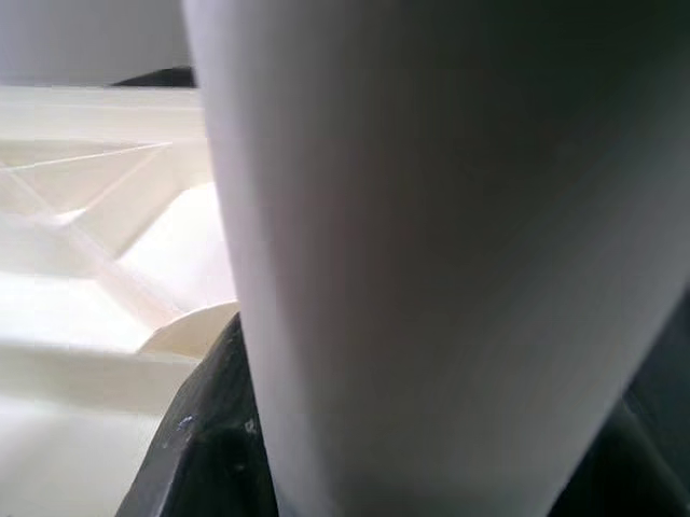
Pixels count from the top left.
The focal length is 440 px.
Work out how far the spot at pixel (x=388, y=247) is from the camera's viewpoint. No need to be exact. 5 cm
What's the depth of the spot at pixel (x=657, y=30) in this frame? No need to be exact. 4 cm
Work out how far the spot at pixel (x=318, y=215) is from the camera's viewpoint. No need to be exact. 5 cm
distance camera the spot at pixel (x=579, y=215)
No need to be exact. 5 cm
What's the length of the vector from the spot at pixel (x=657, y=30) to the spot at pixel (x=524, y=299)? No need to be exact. 3 cm
